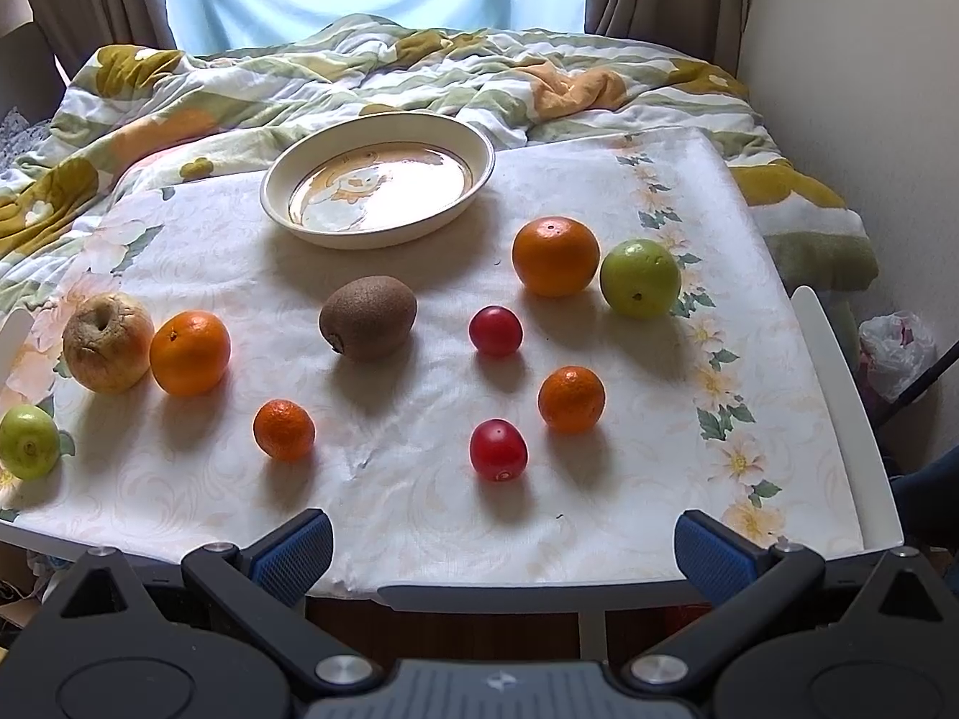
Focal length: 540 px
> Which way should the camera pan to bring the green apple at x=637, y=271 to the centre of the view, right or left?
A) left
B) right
B
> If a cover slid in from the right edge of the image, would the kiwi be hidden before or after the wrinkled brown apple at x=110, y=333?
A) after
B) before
B
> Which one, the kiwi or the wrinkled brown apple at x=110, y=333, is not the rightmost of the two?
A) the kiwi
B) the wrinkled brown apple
B
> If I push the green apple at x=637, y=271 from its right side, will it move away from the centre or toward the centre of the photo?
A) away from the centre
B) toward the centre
B
